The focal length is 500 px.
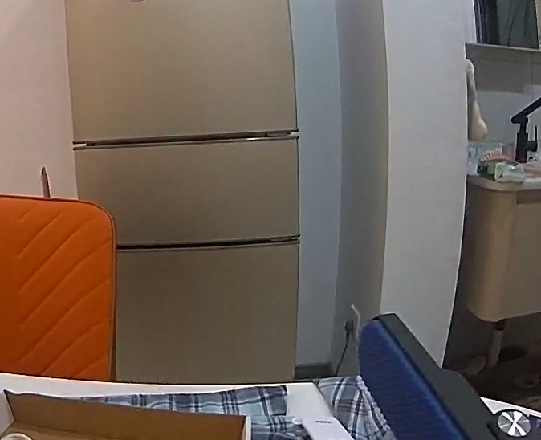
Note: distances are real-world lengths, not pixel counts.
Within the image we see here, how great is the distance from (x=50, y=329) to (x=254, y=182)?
23.16 inches

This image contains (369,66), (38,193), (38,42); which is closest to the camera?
(369,66)

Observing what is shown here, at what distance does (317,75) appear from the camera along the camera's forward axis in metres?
1.601

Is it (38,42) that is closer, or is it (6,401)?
(6,401)

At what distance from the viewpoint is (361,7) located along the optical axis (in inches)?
51.37

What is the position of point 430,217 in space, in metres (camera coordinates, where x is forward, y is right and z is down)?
(1.278, 0.433, -0.001)

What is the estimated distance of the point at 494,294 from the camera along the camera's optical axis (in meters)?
1.366

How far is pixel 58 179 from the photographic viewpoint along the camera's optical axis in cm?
155.5

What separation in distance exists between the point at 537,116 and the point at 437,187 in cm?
77.1

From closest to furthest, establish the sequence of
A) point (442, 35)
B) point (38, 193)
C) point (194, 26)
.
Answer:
point (194, 26) < point (442, 35) < point (38, 193)

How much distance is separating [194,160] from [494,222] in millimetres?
864

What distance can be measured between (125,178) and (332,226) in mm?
851

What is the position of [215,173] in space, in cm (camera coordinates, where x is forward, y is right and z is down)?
(110.6, -12.4, -10.4)

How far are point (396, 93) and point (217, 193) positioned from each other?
51.7cm

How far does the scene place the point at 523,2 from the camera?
1548mm

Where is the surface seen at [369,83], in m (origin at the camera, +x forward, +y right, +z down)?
(1.331, 0.288, -0.369)

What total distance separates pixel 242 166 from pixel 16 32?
3.224ft

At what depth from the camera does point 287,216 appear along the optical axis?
1153 millimetres

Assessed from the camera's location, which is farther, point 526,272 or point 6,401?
point 526,272

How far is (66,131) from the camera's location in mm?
1522

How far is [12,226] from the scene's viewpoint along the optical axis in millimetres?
699

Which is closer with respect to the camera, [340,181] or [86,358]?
[86,358]

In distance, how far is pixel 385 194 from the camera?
1.264 metres
